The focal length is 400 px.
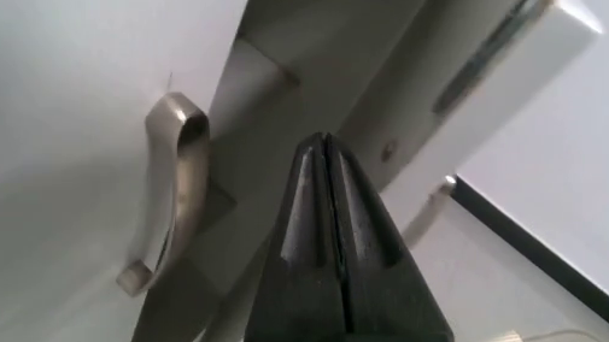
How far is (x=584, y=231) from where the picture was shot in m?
0.901

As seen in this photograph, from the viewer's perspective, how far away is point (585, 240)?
90.4 centimetres

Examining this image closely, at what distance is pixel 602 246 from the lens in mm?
905

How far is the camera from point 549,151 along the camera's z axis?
0.846 meters
